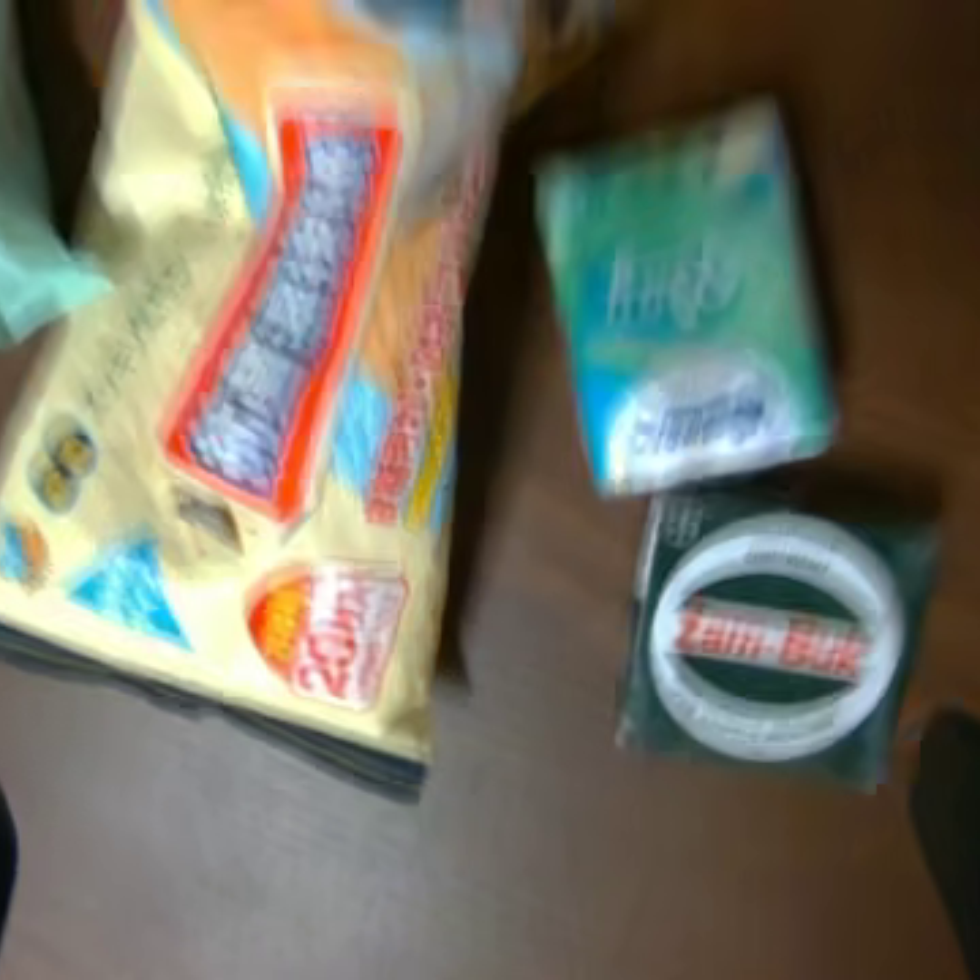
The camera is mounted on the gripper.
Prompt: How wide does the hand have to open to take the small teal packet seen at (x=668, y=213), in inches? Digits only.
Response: 2.1

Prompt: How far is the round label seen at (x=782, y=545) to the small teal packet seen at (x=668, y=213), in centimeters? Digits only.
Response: 8.0

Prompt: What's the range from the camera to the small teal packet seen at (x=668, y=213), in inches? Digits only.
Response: 7.5

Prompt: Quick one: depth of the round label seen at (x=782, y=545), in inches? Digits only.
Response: 8.1

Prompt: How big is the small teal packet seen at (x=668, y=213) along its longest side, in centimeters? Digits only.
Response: 7.6

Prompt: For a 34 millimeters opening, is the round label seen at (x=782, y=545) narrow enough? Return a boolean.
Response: false

